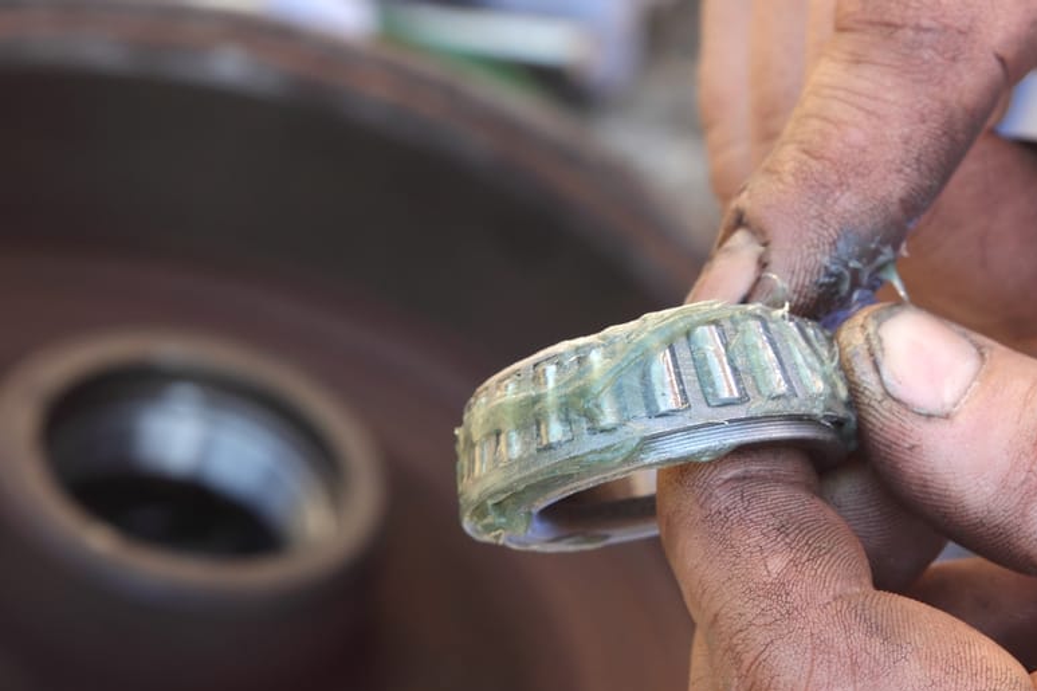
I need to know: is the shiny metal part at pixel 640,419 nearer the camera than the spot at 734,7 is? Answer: Yes
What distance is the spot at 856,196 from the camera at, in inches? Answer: Around 9.2 inches.
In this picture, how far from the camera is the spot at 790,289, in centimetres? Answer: Roughly 23.3 centimetres from the viewpoint.
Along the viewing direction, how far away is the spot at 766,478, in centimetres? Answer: Close to 21.6 centimetres.
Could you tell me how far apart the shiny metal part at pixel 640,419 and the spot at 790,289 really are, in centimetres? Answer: About 3.5 centimetres apart.
